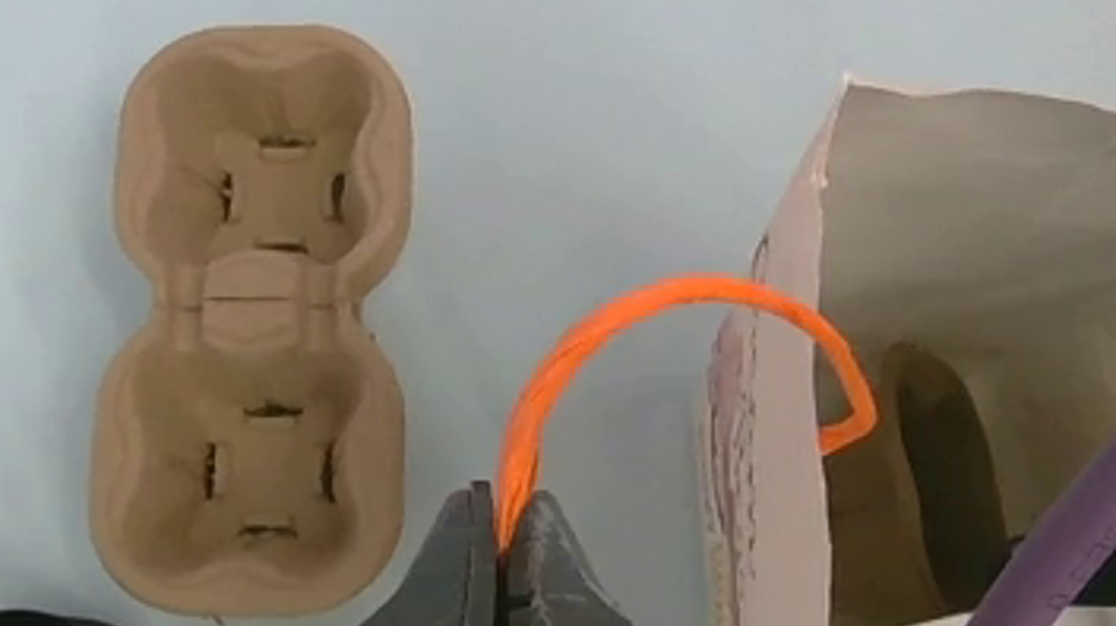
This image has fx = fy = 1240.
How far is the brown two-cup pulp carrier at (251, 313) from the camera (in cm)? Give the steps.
Actual size ≈ 21.2 cm
Opposite edges: (245, 615), (258, 31)
Size in the image = √((258 - 245)² + (615 - 31)²) = 584 px
Depth = focal length × actual size / size in the image = 1240 × 21.2 / 584 = 45.0 cm
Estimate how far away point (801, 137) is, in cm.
50.3
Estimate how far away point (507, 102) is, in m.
0.513
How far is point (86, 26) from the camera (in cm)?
53.1
